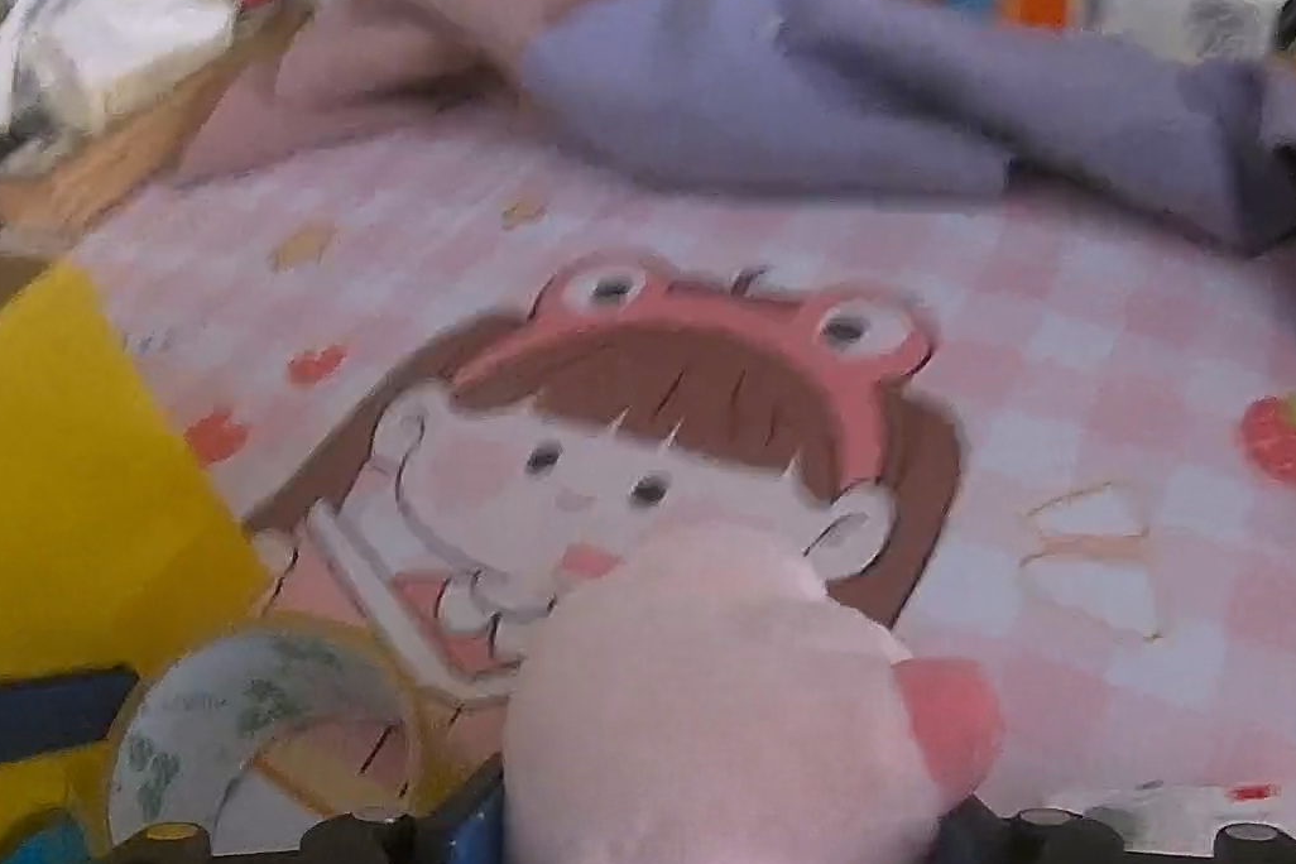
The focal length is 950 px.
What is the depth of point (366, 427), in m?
0.298
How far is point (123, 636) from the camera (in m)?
0.214
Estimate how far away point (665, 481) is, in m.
0.262
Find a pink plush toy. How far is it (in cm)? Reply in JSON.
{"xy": [735, 771], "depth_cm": 11.2}
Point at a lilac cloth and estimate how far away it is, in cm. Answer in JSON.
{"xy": [763, 76], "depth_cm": 32.3}
